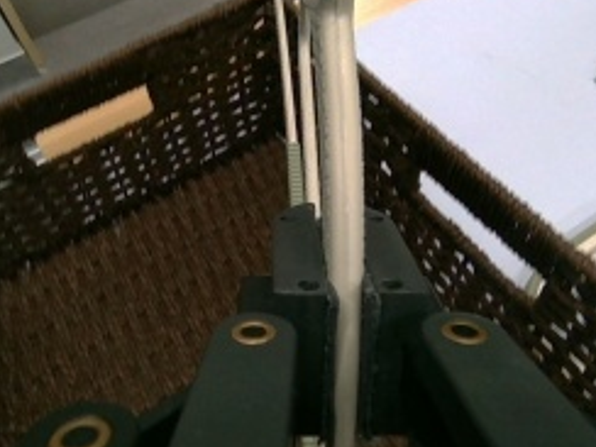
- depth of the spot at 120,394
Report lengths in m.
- roughly 0.296 metres
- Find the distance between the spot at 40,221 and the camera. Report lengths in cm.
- roughly 33.0 centimetres
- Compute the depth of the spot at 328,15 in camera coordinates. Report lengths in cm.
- roughly 7.9 centimetres
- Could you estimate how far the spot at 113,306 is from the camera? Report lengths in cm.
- roughly 32.5 centimetres
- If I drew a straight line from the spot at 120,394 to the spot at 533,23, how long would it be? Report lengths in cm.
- roughly 44.4 centimetres
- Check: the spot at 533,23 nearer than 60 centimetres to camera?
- yes
